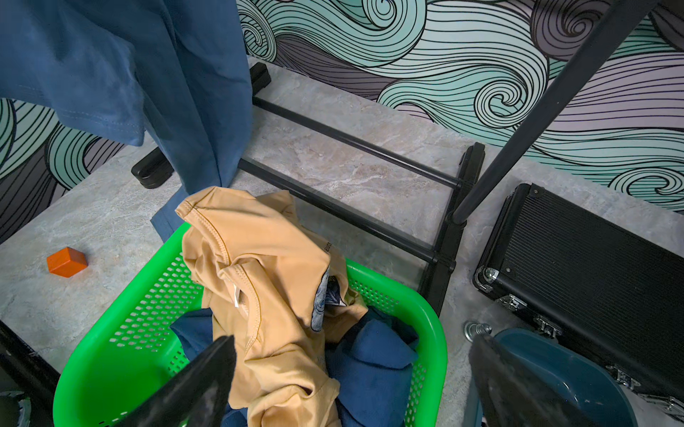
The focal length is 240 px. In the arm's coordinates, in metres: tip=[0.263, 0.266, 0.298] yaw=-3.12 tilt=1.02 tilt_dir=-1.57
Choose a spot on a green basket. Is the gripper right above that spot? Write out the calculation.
Green basket: at (127, 358)
Where the gripper would land: (344, 361)
Offset right in the image ≈ -0.269 m
Offset up in the image ≈ 0.003 m
Image right, in the arm's axes = (cos(yaw), sin(yaw)) = (cos(-3.12), sin(-3.12)) = (-1.000, -0.022)
Image up, in the arm's axes = (-sin(yaw), cos(yaw)) = (0.022, -1.000)
Move = offset right * image right + offset up * image up = -0.269 * (-1.000, -0.022) + 0.003 * (0.022, -1.000) = (0.269, 0.003) m
Target = tip + move = (0.263, 0.266) + (0.269, 0.003) = (0.532, 0.269) m
Distance to move = sqrt(0.269^2 + 0.003^2) = 0.269 m
Lined up (within 0.02 m)? 0.269 >= 0.02, so no
